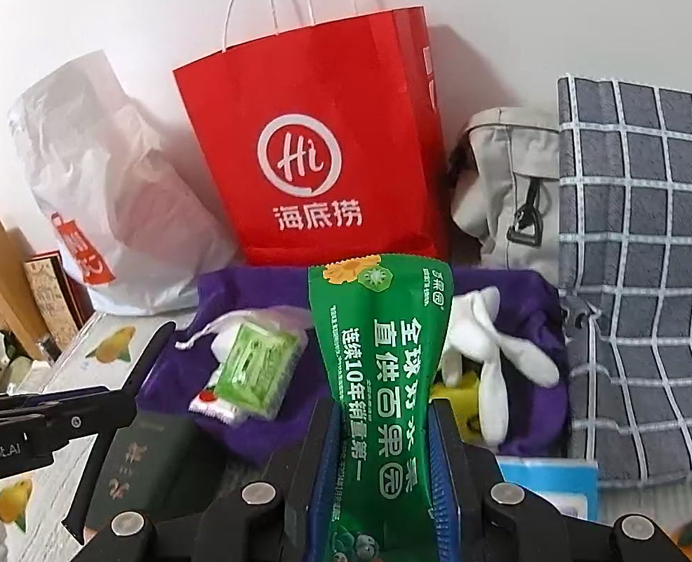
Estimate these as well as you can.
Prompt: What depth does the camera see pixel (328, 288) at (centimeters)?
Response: 12.2 centimeters

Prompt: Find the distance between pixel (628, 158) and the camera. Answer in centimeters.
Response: 26.2 centimeters

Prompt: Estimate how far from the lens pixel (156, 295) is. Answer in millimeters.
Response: 481 millimeters

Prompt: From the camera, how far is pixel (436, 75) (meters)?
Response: 0.422 meters

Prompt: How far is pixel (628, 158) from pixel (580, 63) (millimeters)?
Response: 178 millimeters

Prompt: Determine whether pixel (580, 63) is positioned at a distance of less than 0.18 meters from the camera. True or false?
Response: false

